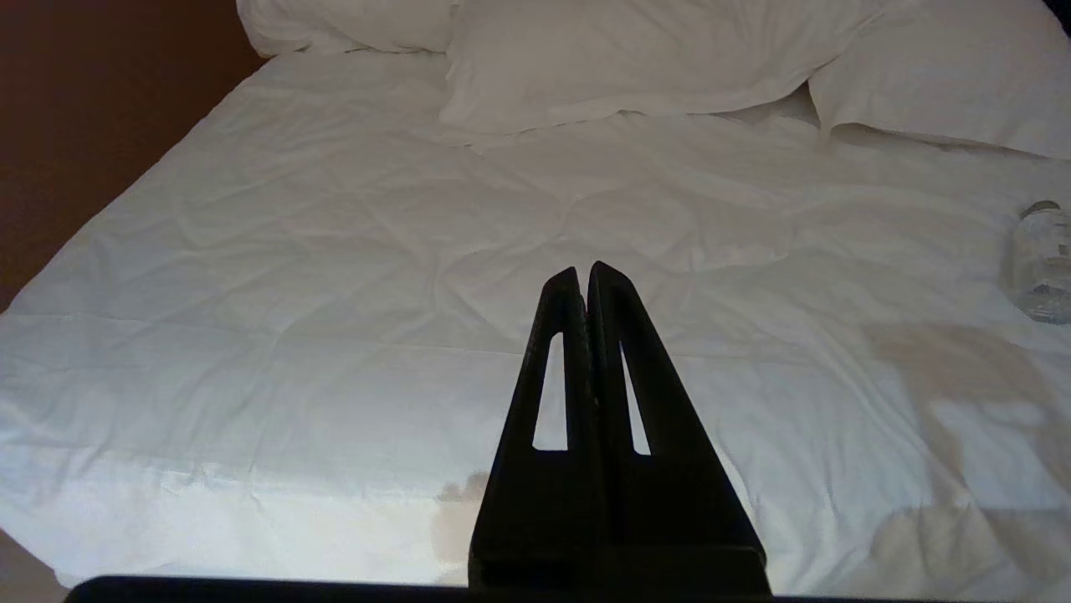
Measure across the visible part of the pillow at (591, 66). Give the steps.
Real size: about 60.4 cm
Endpoints: (451, 66), (818, 66)
Size in the image = 818 - 451 = 367 px
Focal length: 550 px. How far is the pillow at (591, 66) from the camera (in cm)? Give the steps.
Distance = focal length * real size / size in the image = 550 * 60.4 / 367 = 90.5 cm
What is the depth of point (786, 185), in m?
0.765
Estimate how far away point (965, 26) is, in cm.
79.6
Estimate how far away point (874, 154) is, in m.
0.815
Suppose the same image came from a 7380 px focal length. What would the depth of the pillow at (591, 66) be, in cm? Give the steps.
Distance = focal length * real size / size in the image = 7380 * 60.4 / 367 = 1214.6 cm
